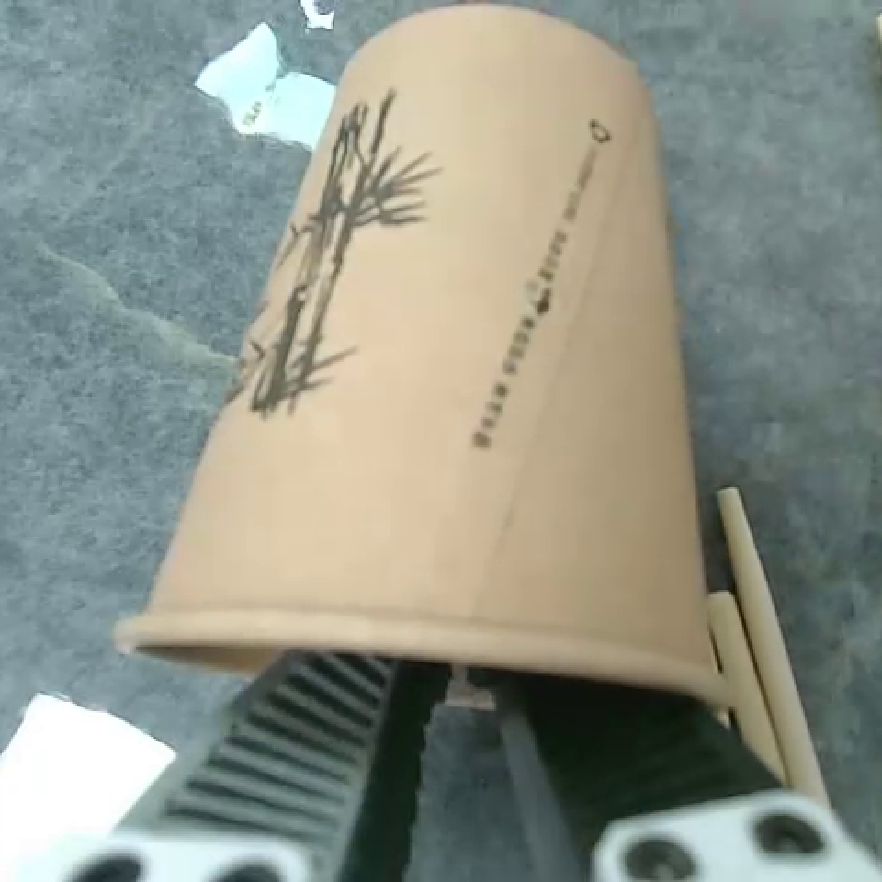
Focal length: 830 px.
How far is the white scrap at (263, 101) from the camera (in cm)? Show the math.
Actual size ≈ 1.8 cm
Edge pixels: (237, 131), (290, 72)
Apparent size = √((290 - 237)² + (131 - 72)²) = 79 px
Distance from the camera = focal length · actual size / apparent size = 830 · 1.8 / 79 = 18.9 cm
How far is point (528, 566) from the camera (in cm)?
7.7
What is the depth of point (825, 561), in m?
0.146
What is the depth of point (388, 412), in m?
0.082
